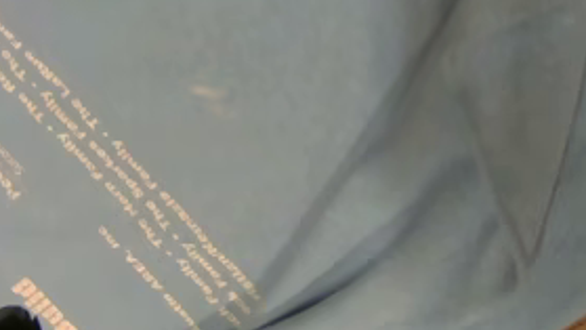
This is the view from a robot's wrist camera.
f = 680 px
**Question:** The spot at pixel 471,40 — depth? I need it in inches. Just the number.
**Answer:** 6.9

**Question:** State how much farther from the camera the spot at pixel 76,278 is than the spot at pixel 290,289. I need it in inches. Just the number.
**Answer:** 1.7

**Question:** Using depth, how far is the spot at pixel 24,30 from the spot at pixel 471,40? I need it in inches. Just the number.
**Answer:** 6.1

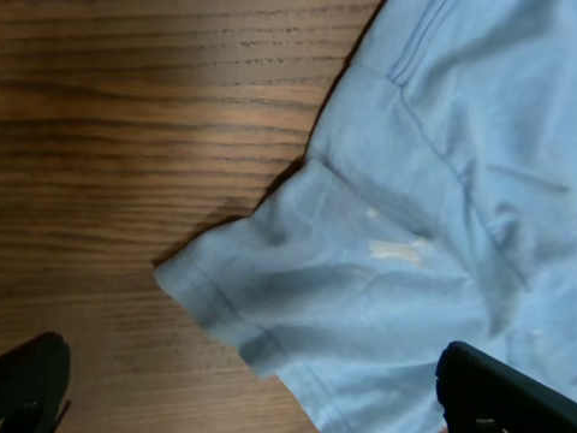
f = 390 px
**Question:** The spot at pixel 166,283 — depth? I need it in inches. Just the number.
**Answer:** 6.1

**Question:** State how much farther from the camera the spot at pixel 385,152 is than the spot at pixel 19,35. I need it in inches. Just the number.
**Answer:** 1.8

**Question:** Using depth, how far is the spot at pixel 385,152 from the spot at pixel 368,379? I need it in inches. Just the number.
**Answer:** 4.4

